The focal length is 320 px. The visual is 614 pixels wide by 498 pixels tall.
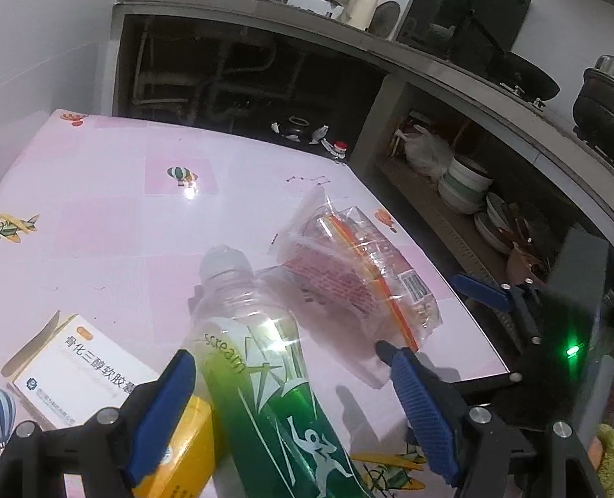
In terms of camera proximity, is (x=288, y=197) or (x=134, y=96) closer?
(x=288, y=197)

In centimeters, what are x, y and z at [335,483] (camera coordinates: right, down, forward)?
(1.5, 10.8, 11.4)

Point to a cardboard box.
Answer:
(88, 373)

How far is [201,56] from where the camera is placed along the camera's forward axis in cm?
122.3

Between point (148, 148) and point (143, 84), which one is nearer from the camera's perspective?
point (148, 148)

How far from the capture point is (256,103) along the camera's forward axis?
137.8 centimetres

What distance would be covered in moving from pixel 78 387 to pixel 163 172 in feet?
1.01

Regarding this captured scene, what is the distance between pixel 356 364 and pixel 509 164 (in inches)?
48.71

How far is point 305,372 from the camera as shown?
0.541 ft

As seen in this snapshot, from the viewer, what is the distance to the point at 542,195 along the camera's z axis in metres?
0.91

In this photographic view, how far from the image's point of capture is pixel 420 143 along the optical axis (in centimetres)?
101.5

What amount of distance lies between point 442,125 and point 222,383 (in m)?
1.26

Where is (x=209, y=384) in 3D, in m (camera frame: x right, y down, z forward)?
(-0.055, 0.077, 0.159)

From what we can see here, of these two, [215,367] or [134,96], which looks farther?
[134,96]

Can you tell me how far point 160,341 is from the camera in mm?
207

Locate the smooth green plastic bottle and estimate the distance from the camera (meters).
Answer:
[288, 408], 0.141 meters

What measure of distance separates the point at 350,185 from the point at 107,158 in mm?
385

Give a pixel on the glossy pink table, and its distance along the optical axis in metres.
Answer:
[99, 215], 0.277 metres

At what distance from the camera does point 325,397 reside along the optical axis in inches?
8.66

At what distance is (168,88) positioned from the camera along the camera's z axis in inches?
51.22
